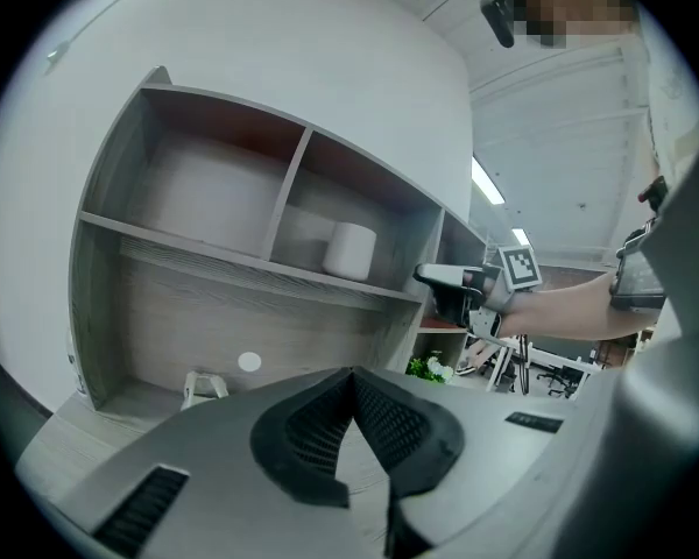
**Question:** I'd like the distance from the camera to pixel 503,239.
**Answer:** About 339.5 centimetres

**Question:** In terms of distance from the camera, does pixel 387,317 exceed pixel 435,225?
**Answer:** Yep

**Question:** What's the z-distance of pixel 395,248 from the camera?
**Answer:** About 47.0 centimetres

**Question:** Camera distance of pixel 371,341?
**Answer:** About 47.7 centimetres

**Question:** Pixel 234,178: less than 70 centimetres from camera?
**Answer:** Yep

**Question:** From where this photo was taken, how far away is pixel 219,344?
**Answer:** About 31.4 centimetres

